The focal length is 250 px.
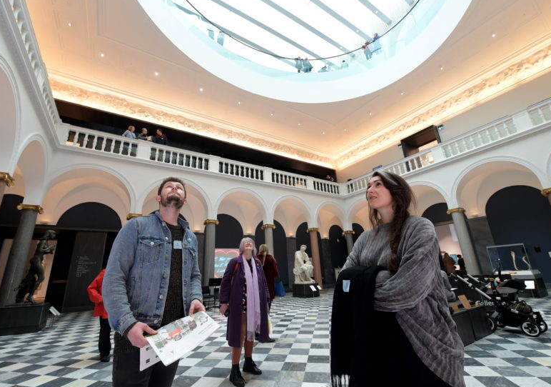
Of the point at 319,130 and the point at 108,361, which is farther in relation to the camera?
the point at 319,130

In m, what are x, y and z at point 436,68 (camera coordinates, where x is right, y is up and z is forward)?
(7.61, 5.88, 11.75)

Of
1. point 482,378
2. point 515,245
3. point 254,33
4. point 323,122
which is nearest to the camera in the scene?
point 482,378

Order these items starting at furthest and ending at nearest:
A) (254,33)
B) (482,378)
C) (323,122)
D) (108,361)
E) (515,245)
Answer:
(323,122) → (254,33) → (515,245) → (108,361) → (482,378)

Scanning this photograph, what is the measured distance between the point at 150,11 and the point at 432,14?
11.9 meters

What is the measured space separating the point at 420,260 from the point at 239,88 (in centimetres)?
1268

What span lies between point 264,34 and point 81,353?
14210mm

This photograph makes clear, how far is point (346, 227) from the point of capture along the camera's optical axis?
14.5 meters

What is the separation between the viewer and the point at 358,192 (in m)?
14.0

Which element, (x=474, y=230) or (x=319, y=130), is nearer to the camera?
(x=474, y=230)

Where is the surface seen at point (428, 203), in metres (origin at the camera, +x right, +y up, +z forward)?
(8.45, -0.54, 13.71)

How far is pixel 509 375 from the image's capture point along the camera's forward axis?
287 centimetres

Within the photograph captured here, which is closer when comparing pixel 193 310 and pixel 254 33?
pixel 193 310

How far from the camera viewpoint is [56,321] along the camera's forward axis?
7590 millimetres

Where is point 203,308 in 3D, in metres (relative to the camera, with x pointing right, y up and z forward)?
(-0.48, -0.76, 1.66)

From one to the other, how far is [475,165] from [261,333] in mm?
11129

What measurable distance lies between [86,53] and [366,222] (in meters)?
16.9

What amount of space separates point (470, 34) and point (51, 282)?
63.3ft

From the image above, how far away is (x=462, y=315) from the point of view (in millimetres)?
4012

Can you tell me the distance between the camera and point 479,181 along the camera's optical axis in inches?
460

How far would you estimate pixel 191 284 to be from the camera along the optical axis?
6.04 feet

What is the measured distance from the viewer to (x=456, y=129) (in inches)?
511

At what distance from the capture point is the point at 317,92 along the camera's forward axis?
45.8ft
